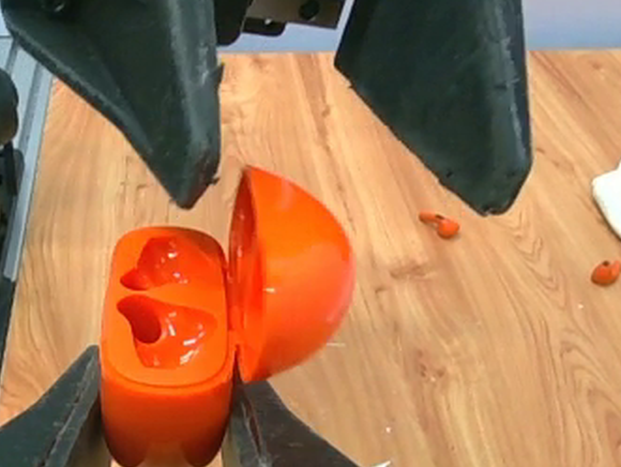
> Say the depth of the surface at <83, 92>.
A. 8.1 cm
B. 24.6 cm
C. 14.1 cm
C
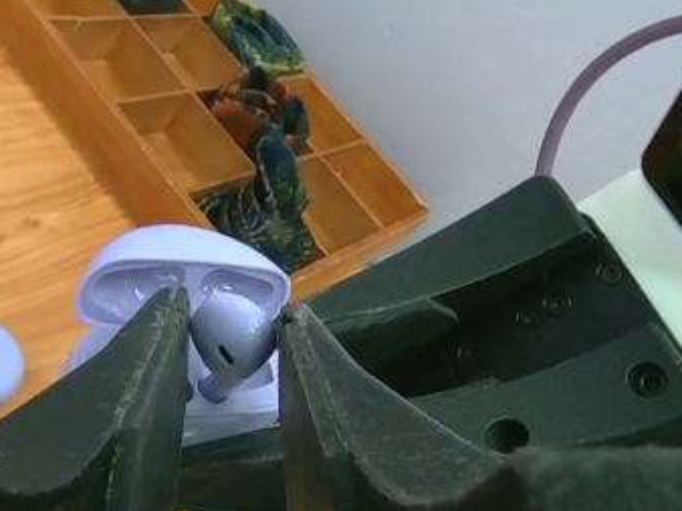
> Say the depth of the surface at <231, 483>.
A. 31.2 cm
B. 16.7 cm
B
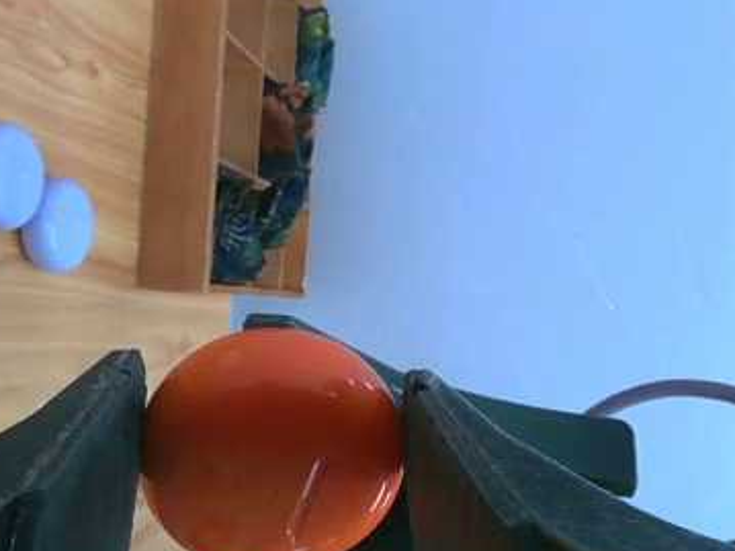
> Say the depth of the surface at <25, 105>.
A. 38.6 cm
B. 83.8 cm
A
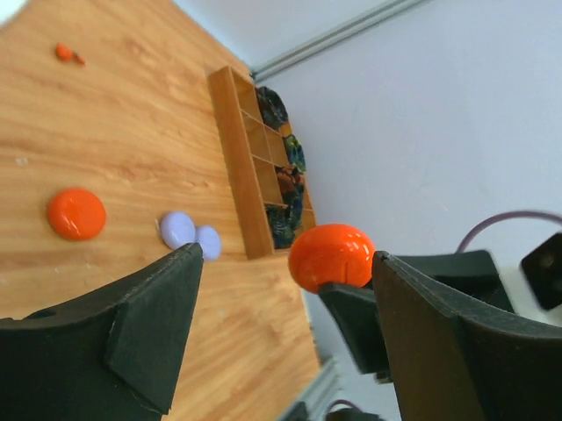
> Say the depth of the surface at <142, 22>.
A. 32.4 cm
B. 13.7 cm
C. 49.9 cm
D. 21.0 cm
C
